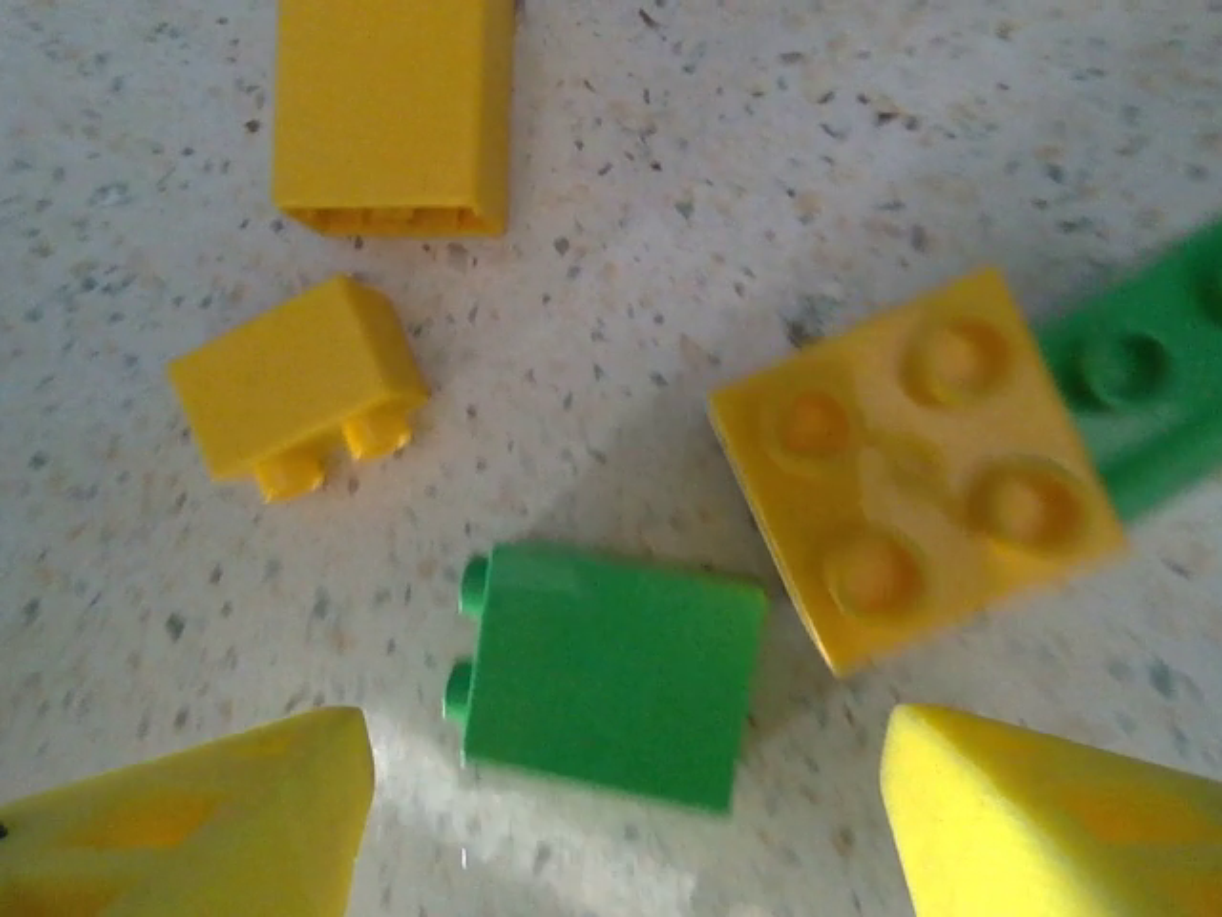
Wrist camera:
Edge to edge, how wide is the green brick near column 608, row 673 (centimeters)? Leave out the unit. 3.8
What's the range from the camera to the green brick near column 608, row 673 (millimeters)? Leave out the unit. 102
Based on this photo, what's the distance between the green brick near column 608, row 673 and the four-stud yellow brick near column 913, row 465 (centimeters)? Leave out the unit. 5.1
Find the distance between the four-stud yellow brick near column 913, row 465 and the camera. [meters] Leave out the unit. 0.073
